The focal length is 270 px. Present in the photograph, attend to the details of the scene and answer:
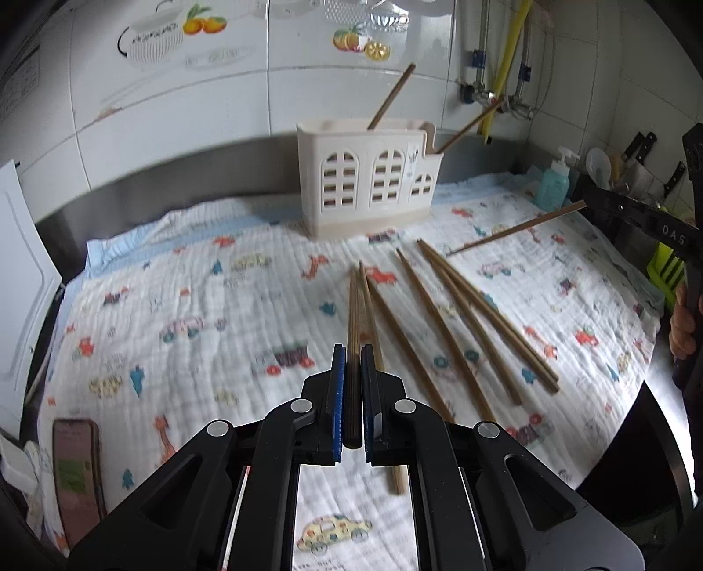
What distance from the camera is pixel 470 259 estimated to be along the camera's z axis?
0.335 meters

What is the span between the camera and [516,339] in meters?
0.236

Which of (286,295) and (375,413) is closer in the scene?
(375,413)

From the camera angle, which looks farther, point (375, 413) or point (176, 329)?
point (176, 329)

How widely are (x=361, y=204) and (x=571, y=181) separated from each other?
1.800 ft

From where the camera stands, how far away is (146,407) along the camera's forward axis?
166 mm

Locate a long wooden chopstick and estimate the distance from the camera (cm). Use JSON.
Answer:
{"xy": [353, 325], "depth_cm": 24.7}

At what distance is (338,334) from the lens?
9.60 inches

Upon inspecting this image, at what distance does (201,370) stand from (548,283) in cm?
42.7

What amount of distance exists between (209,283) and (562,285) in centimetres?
46.7

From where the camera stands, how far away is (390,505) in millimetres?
137

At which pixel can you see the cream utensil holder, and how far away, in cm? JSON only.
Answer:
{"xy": [367, 193], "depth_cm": 32.2}

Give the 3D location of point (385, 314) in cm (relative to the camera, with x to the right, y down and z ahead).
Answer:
(3.0, 2.9, 25.9)

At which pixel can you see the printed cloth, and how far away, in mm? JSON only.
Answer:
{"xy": [197, 307], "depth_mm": 253}

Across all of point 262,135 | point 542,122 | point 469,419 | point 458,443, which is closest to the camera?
point 458,443

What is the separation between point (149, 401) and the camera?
0.171m

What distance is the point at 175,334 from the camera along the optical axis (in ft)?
0.741

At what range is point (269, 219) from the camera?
37.8cm

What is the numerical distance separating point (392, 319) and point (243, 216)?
0.892ft

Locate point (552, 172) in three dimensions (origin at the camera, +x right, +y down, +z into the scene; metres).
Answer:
(0.435, -0.246, 0.444)
